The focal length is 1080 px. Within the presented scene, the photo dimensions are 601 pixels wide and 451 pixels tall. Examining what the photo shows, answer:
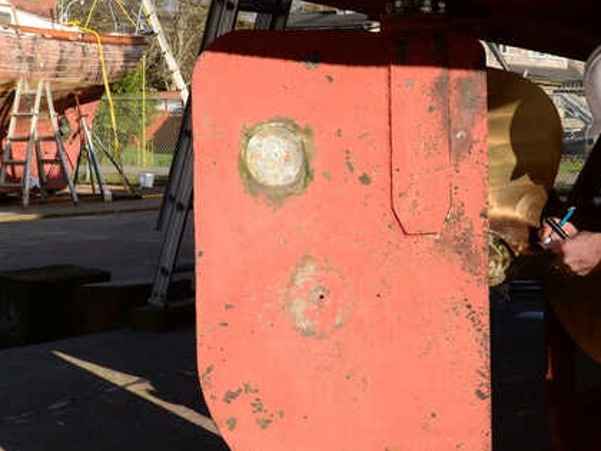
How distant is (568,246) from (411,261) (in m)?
0.35

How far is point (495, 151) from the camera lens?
2.72 metres

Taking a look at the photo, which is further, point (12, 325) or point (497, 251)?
point (12, 325)

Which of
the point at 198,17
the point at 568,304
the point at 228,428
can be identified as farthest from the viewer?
the point at 198,17

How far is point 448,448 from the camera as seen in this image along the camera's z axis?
238cm

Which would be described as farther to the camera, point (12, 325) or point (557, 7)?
point (12, 325)

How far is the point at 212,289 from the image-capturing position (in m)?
2.31

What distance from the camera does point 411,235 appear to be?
2.39 meters

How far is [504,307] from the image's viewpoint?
554 cm

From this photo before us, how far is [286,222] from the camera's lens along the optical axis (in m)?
2.36

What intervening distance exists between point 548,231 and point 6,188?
13.9 m

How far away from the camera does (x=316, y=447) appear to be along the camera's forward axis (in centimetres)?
234

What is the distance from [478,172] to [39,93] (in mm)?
14032

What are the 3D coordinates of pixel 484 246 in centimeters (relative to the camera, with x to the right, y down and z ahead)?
(42, 5, 245)

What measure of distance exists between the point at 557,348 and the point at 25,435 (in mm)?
1699

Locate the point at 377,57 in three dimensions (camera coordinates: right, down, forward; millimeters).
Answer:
(173, -377, 2425)

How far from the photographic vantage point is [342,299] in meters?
2.36

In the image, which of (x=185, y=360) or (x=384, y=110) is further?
(x=185, y=360)

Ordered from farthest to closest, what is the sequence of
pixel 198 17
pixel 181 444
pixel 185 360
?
1. pixel 198 17
2. pixel 185 360
3. pixel 181 444

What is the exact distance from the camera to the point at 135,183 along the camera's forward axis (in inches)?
797

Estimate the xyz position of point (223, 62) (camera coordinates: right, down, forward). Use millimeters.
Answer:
(-163, -352, 2340)

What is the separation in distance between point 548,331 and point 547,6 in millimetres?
928

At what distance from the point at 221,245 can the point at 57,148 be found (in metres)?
13.5
